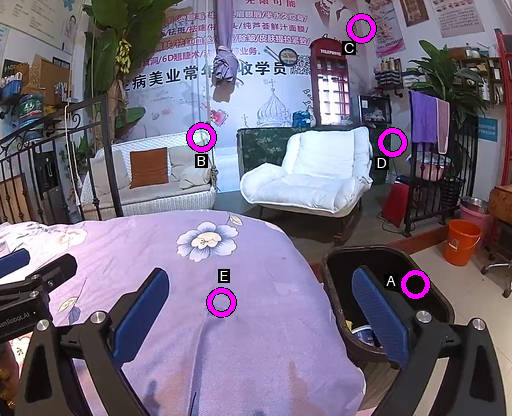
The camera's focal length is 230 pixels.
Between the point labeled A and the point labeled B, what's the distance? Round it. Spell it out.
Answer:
one hundred ninety-two centimetres
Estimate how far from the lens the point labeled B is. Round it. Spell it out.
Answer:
one hundred ninety-two centimetres
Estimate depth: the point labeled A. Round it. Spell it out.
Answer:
thirty-six centimetres
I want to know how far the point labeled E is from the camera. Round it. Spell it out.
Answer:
thirty centimetres
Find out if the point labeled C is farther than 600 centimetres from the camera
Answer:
no
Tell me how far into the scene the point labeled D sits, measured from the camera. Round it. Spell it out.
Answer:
two hundred fifty-five centimetres
